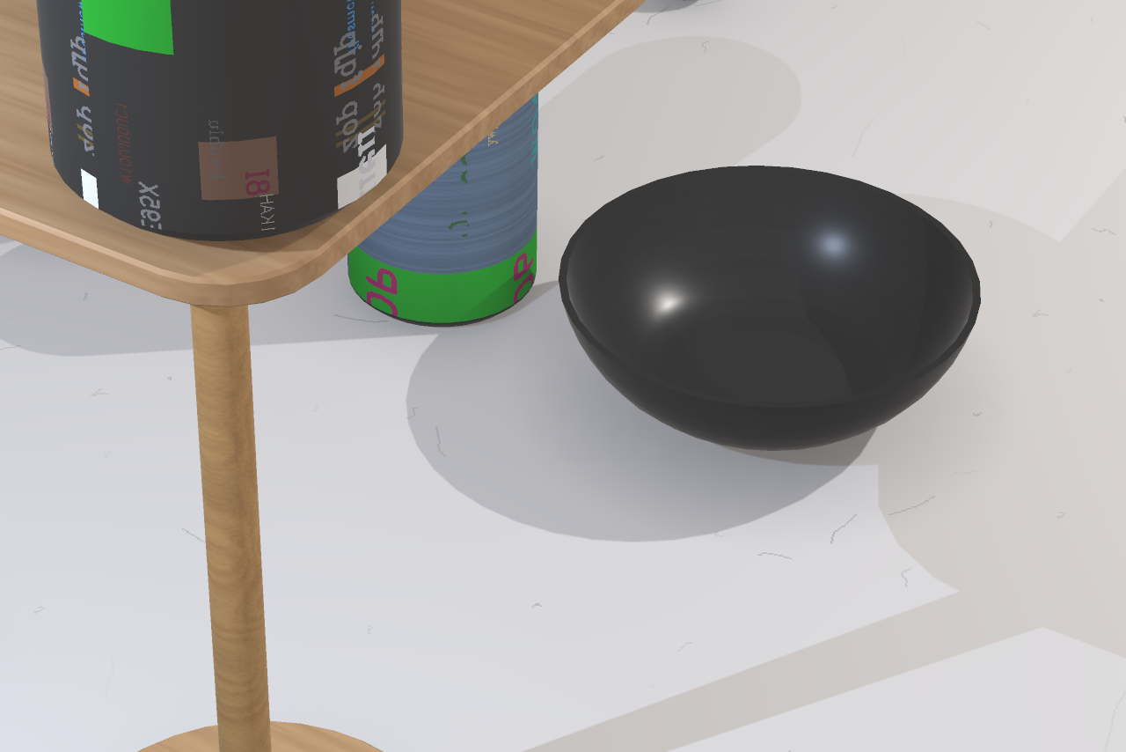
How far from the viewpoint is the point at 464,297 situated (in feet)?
4.145

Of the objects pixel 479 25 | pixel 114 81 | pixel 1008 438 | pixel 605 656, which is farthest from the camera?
pixel 1008 438

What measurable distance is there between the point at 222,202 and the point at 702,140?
64.7 cm

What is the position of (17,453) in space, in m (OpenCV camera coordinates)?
(-0.199, 0.028, 1.208)

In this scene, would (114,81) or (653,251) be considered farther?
(653,251)

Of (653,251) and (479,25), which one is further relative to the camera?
(653,251)

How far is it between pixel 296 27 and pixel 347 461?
0.486 metres

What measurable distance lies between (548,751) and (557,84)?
16.39 inches

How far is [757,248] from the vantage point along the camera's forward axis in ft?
4.210

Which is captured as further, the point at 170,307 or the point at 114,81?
the point at 170,307

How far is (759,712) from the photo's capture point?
110.1cm

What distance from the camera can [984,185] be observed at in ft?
4.464

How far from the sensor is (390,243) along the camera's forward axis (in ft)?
4.111

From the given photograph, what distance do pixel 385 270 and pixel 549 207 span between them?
106 millimetres

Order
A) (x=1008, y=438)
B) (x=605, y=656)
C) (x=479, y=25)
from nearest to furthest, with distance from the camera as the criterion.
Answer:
(x=479, y=25)
(x=605, y=656)
(x=1008, y=438)

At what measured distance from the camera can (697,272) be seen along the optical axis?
1.278 meters

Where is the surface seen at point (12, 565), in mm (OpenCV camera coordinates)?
(-193, 66, 1157)

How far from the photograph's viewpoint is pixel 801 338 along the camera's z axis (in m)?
1.266

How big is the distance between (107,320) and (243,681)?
32.4 cm

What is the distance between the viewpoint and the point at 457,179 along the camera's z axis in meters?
1.231

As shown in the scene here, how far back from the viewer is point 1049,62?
1.440 m

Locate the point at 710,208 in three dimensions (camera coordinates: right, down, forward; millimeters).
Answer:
(57, -65, 1280)

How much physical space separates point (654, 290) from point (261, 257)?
0.515m
